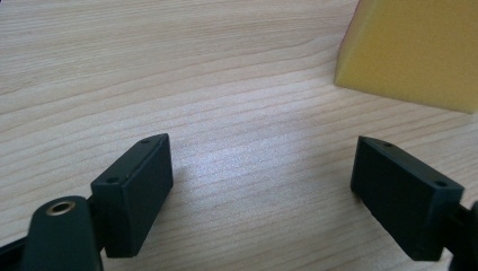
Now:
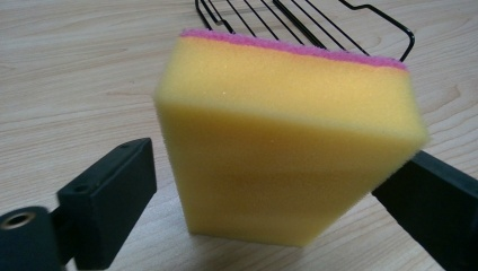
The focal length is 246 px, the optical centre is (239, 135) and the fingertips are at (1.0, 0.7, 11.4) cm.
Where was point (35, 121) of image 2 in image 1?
out of view
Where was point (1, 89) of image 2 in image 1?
out of view
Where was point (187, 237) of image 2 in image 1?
[333, 89]
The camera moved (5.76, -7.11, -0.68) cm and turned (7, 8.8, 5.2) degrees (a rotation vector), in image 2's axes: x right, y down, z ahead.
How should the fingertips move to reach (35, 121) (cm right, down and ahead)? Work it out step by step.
Match in image 1: out of view, so can't triangulate
Depth ≈ 18.0 cm
Right of the camera ≈ -15.1 cm
Down from the camera ≈ -1.1 cm
From the fingertips = (right, down, depth) − fingertips = (-15.1, -1.1, 18.0) − (1.0, 0.7, 11.4) = (-16.1, -1.8, 6.6) cm
Would closing now pinch that exact spot? no
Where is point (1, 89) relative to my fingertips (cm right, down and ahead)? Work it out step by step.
Match in image 1: out of view, so can't triangulate
Depth ≈ 19.4 cm
Right of the camera = (x − centre x) × depth ÷ focal length = (1 − 239) × 19.4 ÷ 246 = -18.8 cm
Down from the camera = (y − centre y) × depth ÷ focal length = (89 − 135) × 19.4 ÷ 246 = -3.6 cm
From the fingertips = (right, down, depth) − fingertips = (-18.8, -3.6, 19.4) − (1.0, 0.7, 11.4) = (-19.8, -4.3, 8.0) cm
Would closing now pinch that exact spot? no
